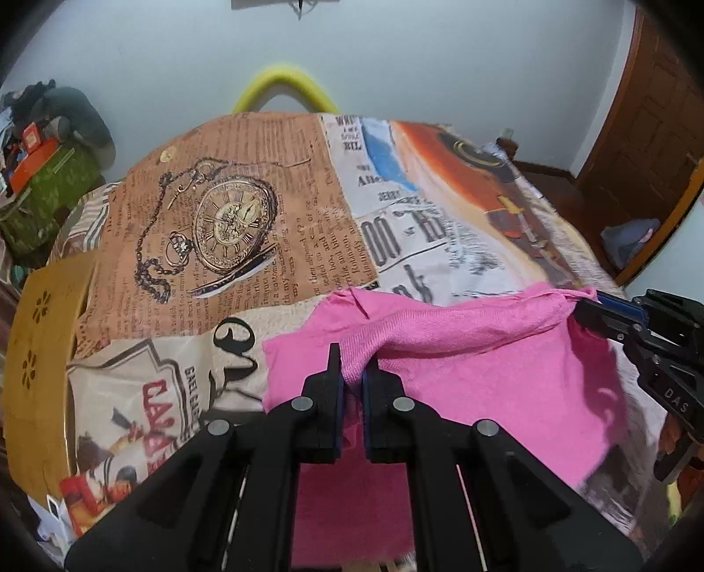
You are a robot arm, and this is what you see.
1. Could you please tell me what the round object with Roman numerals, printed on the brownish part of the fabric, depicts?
A pocket watch
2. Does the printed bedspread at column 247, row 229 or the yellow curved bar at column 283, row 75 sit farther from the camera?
The yellow curved bar.
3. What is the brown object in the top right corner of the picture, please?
It is a brown panelled door.
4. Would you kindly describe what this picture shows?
Black grippers are handling a pink piece of clothing on a surface covered with newspaper-style printed fabric, in a room with pale walls.
